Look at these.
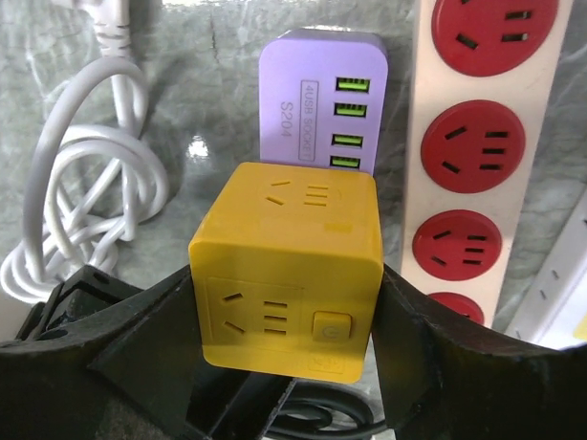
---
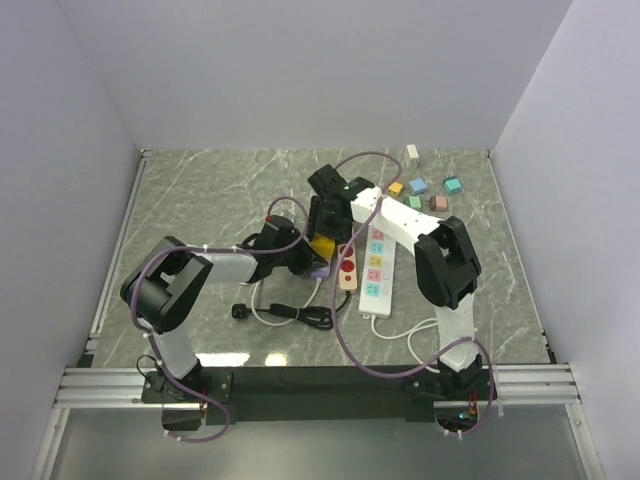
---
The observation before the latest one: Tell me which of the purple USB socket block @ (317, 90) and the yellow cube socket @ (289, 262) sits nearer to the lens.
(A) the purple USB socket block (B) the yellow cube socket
B

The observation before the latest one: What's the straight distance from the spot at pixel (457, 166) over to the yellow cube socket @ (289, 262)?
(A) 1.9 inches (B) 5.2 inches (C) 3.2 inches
C

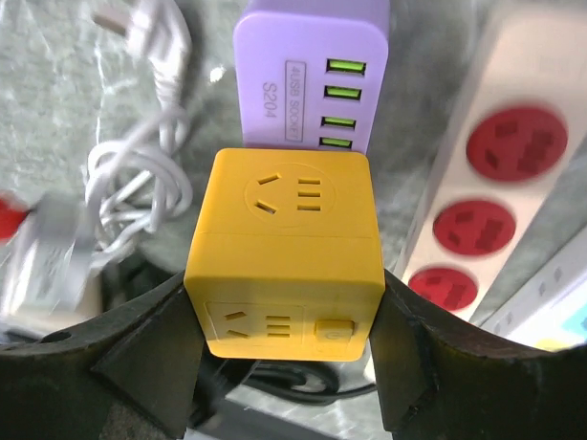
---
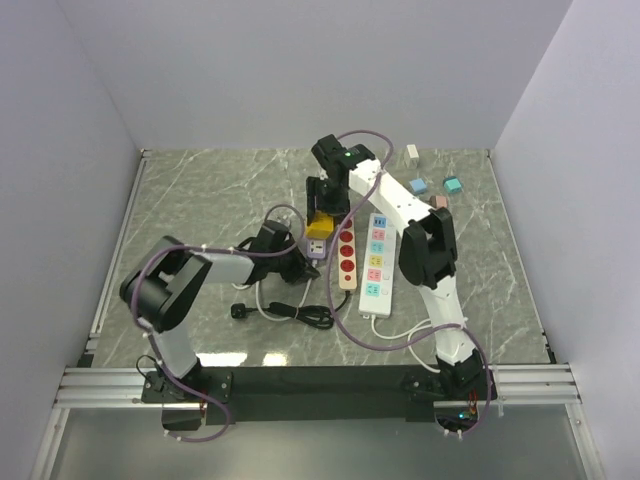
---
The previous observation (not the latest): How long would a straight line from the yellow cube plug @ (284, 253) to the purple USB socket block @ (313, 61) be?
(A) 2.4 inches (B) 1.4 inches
A

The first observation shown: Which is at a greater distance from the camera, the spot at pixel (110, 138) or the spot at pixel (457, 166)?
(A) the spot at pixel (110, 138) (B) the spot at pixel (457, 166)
A

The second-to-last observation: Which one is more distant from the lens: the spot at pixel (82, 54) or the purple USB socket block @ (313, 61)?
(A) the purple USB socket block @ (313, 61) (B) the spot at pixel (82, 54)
B

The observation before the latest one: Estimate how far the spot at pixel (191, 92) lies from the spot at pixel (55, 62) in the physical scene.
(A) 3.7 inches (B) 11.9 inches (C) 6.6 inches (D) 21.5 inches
A

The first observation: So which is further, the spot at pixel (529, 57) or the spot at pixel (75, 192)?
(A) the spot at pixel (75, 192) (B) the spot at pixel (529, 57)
A

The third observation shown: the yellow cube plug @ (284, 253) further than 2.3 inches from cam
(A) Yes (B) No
A

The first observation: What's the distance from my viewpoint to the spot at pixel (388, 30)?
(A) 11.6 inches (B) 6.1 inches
B

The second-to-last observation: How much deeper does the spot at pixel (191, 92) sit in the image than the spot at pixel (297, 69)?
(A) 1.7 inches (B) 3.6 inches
B

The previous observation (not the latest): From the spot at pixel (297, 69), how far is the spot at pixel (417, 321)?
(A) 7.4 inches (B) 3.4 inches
B

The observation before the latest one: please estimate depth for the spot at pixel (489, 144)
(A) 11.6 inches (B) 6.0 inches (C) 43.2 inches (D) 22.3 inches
B

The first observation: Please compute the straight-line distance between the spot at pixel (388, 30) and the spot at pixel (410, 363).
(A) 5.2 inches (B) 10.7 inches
A

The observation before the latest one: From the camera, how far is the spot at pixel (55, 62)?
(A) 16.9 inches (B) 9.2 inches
B

